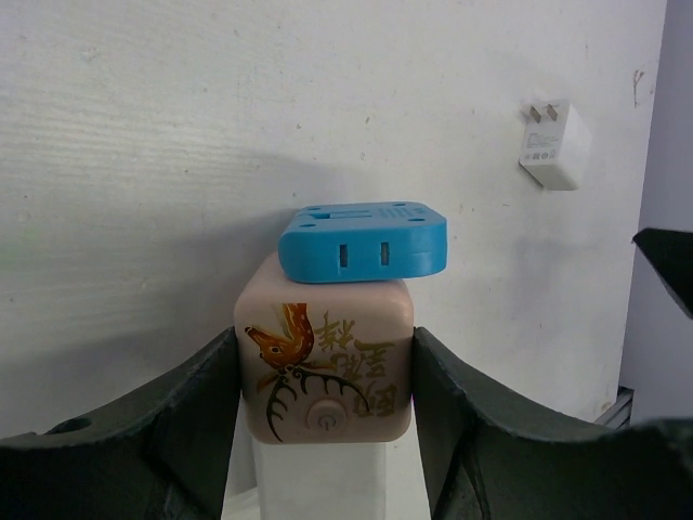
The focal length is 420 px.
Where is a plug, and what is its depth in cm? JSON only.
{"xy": [557, 143], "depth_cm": 31.6}
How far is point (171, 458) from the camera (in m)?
0.078
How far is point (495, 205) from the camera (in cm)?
31.7
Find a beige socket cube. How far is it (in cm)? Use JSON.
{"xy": [326, 347], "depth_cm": 12.7}
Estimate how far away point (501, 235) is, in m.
0.329
